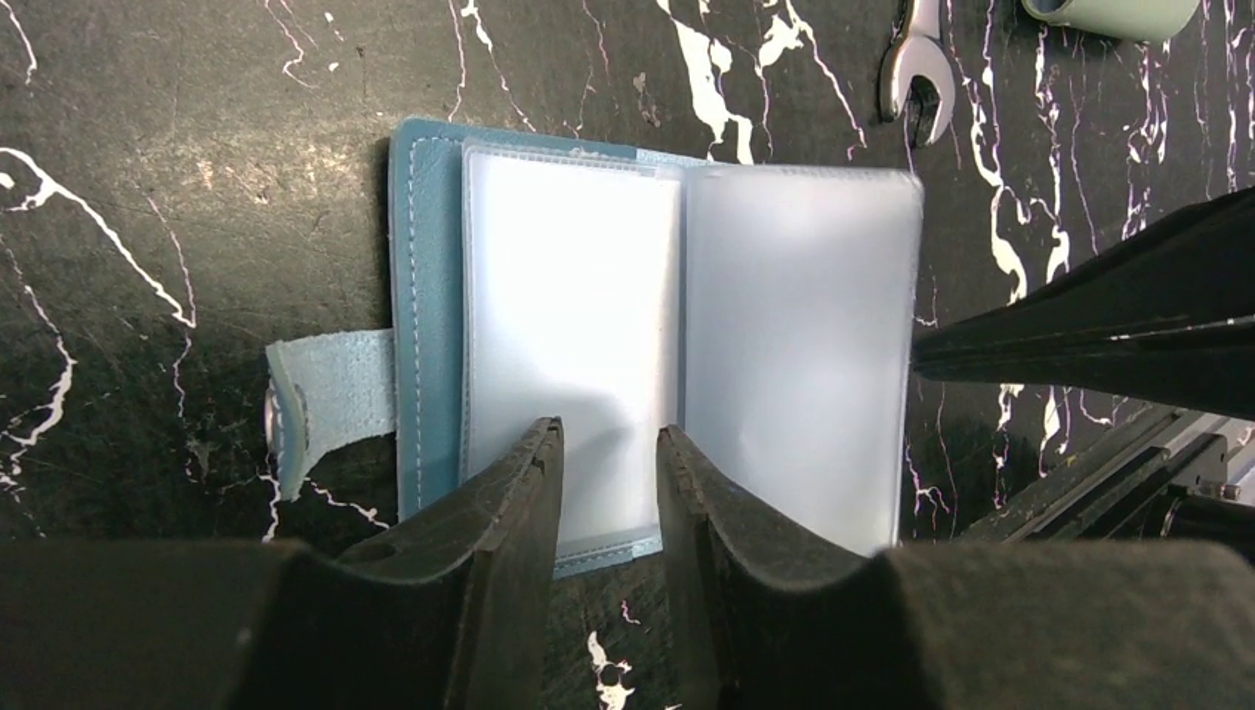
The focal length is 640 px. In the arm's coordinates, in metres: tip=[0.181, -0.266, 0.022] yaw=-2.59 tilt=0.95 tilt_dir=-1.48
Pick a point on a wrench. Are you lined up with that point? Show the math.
Wrench: pixel (916, 59)
Going straight down, the gripper lands at: (589, 432)
Gap right in the picture ≈ 0.125 m
Gap up in the picture ≈ 0.115 m
Picture right, in the arm's axes = (cos(yaw), sin(yaw)) = (cos(-2.59), sin(-2.59)) = (-0.852, -0.524)
Picture up, in the arm's axes = (-sin(yaw), cos(yaw)) = (0.524, -0.852)
Move = gap right * picture right + gap up * picture up = 0.125 * (-0.852, -0.524) + 0.115 * (0.524, -0.852) = (-0.046, -0.163) m
Goal = tip + move = (0.181, -0.266) + (-0.046, -0.163) = (0.135, -0.429) m
Distance to move = sqrt((-0.046)^2 + (-0.163)^2) = 0.169 m
Lined up (within 0.02 m)? 0.169 >= 0.02, so no
